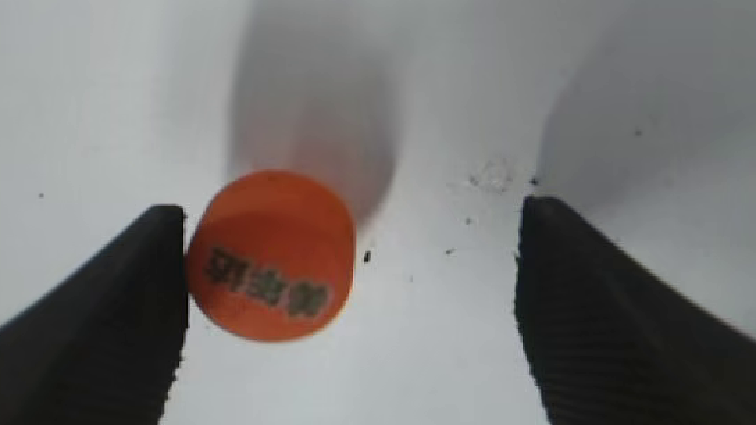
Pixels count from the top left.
TCP to the cap seen at x=271, y=252, side/vertical/depth components (inches)? -> 0.5 inches to the left, then 0.5 inches up, then 0.7 inches back
